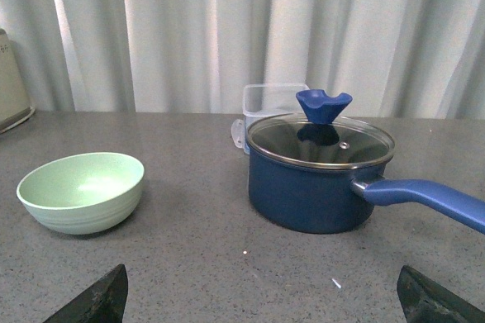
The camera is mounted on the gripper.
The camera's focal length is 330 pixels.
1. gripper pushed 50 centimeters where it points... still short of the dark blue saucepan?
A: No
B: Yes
A
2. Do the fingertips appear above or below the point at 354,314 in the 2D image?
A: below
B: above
B
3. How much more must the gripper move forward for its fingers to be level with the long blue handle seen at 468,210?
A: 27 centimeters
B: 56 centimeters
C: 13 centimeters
C
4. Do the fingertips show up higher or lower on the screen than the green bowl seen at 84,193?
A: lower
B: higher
A
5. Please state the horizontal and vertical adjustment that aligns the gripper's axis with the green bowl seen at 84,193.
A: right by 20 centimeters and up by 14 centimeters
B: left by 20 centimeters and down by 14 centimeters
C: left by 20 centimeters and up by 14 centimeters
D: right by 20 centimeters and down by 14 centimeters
B
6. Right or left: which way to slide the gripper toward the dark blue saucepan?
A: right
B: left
A
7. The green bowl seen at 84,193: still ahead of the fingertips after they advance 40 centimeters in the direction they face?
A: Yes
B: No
B
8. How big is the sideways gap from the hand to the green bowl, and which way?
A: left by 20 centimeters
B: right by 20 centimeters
A
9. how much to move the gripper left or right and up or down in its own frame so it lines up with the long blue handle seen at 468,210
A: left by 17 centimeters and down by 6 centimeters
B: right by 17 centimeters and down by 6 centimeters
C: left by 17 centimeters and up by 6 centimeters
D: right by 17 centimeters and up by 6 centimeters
B
